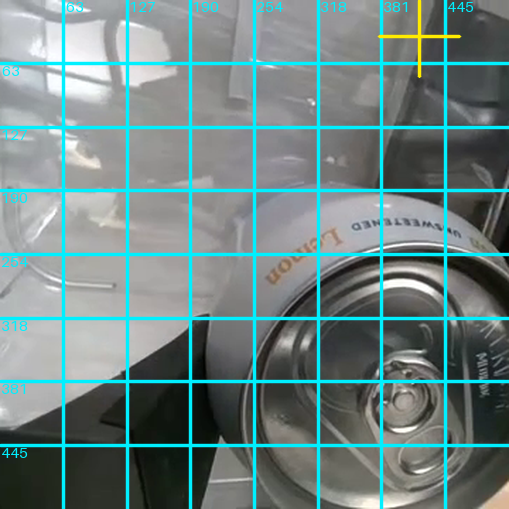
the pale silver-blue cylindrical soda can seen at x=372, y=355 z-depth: 3.2 inches
